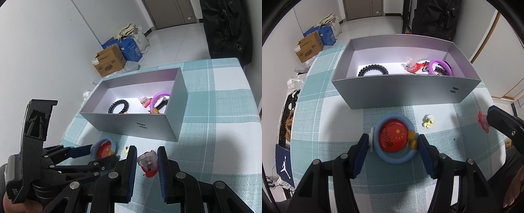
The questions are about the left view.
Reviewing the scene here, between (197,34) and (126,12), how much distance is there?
112.5 centimetres

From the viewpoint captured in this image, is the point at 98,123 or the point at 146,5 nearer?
the point at 98,123

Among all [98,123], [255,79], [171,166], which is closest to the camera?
[171,166]

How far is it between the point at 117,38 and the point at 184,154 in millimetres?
1596

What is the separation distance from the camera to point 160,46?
1532mm

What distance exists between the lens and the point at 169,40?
154.2 cm

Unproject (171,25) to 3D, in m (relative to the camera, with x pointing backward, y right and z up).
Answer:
(-2.030, 0.704, 1.583)

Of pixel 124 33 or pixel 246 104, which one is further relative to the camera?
pixel 124 33

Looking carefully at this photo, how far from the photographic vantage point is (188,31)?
1.569 m

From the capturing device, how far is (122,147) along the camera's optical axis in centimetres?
21.3

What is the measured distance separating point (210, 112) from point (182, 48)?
4.343 feet

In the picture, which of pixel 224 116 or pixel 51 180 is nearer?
pixel 51 180

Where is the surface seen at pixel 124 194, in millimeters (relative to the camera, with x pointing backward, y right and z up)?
(-62, -5, -50)

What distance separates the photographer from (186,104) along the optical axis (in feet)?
0.683

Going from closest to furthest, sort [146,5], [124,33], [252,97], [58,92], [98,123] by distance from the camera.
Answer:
1. [252,97]
2. [98,123]
3. [58,92]
4. [124,33]
5. [146,5]

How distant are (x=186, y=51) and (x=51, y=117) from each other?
1428 millimetres

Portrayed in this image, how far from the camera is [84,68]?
120.7 cm

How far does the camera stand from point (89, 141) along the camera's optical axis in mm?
267

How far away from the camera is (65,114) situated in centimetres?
106.9

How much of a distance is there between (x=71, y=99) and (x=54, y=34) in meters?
0.655

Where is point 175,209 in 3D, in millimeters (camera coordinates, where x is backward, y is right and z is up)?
(-108, 48, -119)

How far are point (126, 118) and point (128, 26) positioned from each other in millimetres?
1479

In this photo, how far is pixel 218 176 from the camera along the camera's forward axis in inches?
4.24
